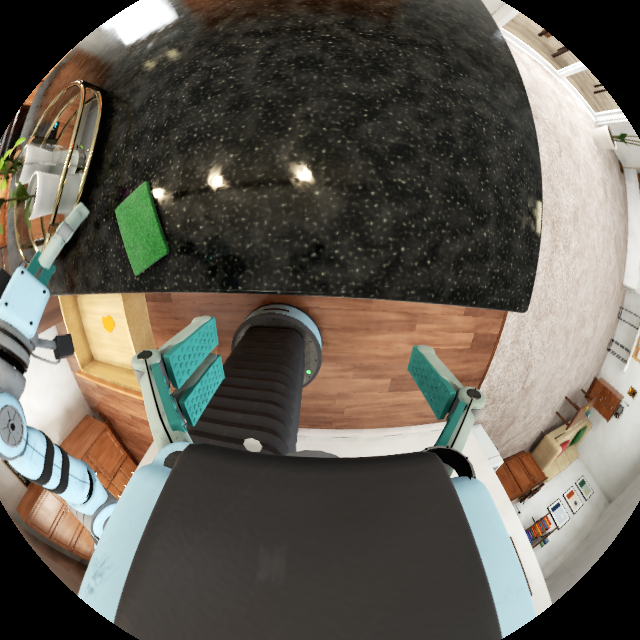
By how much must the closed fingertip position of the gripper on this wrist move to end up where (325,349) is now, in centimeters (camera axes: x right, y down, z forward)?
(3.8, 16.7, 127.5)

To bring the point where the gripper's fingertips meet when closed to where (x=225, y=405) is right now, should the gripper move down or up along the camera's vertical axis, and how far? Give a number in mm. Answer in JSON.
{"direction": "down", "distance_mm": 221}

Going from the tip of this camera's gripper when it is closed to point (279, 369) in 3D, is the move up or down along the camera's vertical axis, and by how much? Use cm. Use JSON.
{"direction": "down", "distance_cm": 15.2}

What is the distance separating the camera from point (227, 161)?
10.06 inches

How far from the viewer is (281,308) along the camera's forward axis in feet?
3.764

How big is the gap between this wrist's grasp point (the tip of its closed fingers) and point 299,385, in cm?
77.3

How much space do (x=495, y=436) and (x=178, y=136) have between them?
136.75 inches

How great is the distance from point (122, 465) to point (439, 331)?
14.301 ft

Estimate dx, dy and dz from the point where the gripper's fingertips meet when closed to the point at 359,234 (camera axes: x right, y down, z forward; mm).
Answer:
(60, -145, 170)

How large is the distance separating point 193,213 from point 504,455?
4.331 metres

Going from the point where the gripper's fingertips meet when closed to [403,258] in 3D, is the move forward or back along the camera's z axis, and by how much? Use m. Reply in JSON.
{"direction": "forward", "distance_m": 0.181}

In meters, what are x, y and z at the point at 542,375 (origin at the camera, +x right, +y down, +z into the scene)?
(2.578, 0.643, 1.577)

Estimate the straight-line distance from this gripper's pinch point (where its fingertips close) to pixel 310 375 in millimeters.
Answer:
1099

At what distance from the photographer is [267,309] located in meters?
1.128

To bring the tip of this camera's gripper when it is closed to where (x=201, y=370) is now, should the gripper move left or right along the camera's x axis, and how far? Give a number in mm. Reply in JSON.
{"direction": "left", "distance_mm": 64}

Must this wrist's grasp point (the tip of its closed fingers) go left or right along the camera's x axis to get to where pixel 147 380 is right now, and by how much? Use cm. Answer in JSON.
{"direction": "left", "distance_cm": 6.1}

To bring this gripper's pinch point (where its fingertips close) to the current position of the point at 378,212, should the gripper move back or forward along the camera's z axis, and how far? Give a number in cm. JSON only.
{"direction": "forward", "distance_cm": 15.7}

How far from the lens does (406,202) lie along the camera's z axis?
0.281 metres

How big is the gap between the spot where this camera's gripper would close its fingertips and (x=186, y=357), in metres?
0.072

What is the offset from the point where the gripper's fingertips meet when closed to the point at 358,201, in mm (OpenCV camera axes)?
(58, -191, 152)
